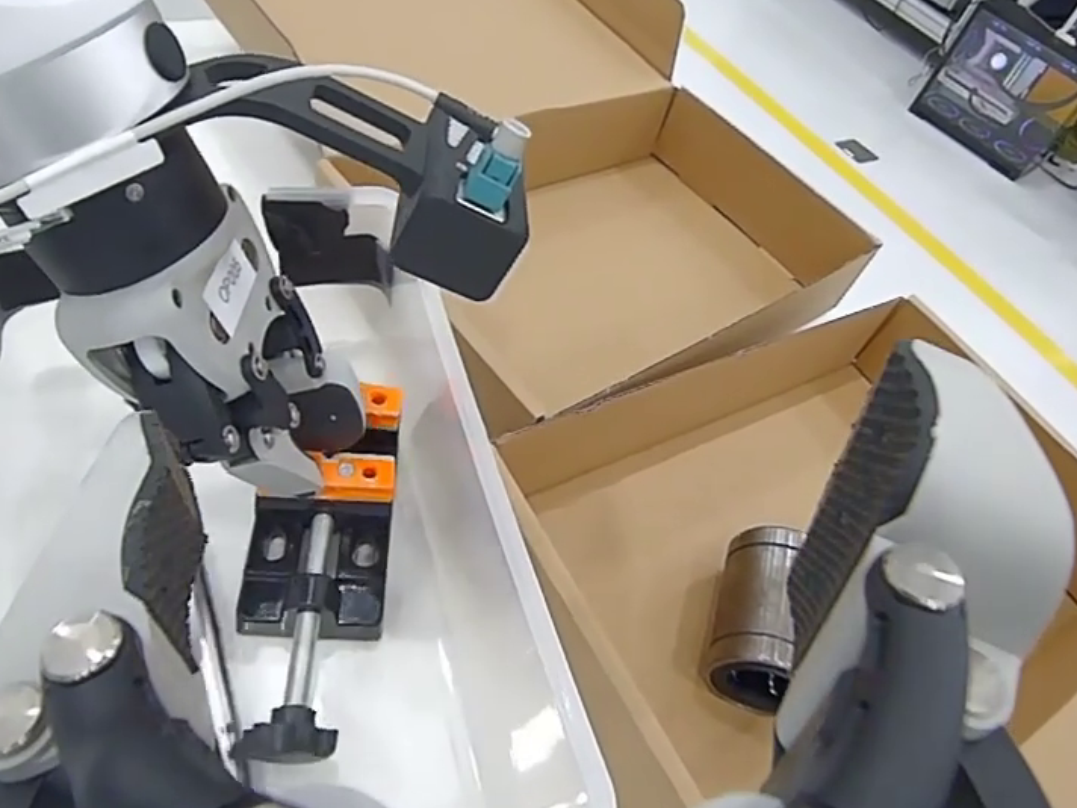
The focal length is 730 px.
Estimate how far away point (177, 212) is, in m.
0.206
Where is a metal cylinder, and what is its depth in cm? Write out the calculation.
Location: (752, 616)
Edges: (736, 703), (777, 525)
Apparent size = sqrt((777 - 736)^2 + (703 - 525)^2) = 183 px
Real size ≈ 8.3 cm
Distance from the camera = focal length * real size / apparent size = 730 * 8.3 / 183 = 33.1 cm
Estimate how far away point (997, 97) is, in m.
2.510
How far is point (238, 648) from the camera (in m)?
0.302
